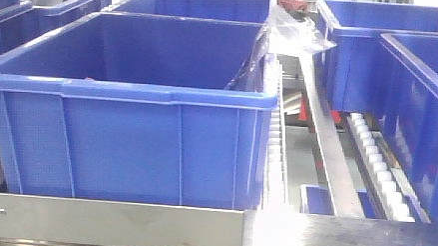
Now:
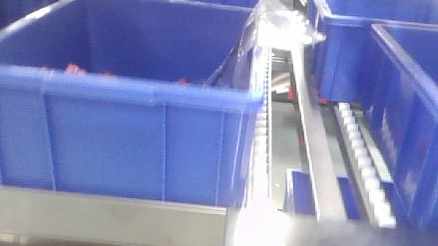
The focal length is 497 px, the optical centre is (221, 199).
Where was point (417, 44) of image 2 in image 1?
[427, 50]
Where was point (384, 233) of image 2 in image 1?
[404, 228]
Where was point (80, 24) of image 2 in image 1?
[95, 43]
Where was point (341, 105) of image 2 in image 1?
[354, 117]
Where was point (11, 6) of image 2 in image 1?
[29, 29]
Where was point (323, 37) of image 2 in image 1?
[334, 45]
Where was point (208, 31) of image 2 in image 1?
[219, 46]
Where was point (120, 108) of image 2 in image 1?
[136, 111]
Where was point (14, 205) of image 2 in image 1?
[34, 212]
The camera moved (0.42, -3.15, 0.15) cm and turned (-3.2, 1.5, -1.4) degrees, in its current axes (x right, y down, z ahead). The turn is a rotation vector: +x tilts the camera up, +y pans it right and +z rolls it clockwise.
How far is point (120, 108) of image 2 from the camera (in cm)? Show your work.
Same point in image 1: (136, 111)
Lens distortion: small
Without the rotation = (136, 111) rotated by (3.2, -1.5, 1.4) degrees = (124, 79)
Shift in y = 79 − 108 = -29 px
Pixels from centre = 79 − 199 = -120 px
Depth = (focal length × move down − pixels from centre × move ahead) ÷ shift = (497 × (-3.15) − (-120) × 0.15) ÷ (-29) = (-1565.55 − (-18)) ÷ (-29) = -1547.55 ÷ (-29) = 53.4 cm
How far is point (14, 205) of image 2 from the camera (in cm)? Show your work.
Same point in image 1: (34, 212)
Lens distortion: small
Without the rotation = (34, 212) rotated by (3.2, -1.5, 1.4) degrees = (19, 179)
Shift in y = 179 − 205 = -26 px
Pixels from centre = 179 − 199 = -20 px
Depth = (focal length × move down − pixels from centre × move ahead) ÷ shift = (497 × (-3.15) − (-20) × 0.15) ÷ (-26) = (-1565.55 − (-3)) ÷ (-26) = -1562.55 ÷ (-26) = 60.1 cm
